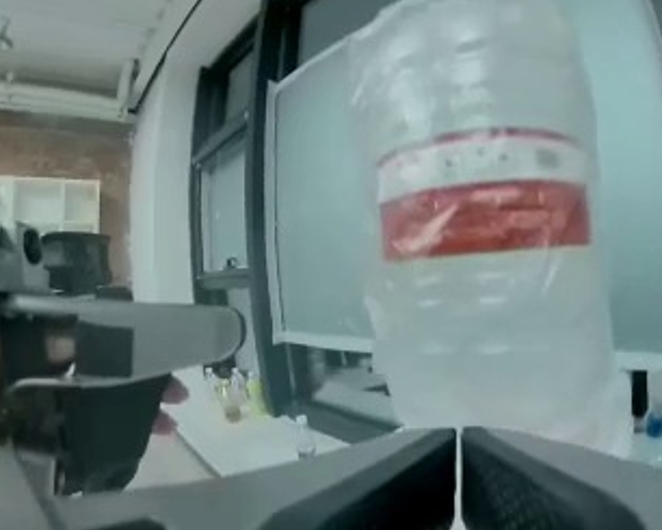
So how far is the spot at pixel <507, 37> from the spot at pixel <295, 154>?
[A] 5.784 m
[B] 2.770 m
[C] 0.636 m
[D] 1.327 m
D
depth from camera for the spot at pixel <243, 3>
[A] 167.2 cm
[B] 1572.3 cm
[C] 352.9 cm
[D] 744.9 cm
A
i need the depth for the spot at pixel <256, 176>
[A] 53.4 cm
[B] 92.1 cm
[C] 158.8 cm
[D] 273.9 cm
C
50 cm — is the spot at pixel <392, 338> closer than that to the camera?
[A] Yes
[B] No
A
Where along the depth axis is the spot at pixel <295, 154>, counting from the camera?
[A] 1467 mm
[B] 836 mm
A
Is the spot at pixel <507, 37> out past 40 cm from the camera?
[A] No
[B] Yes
A
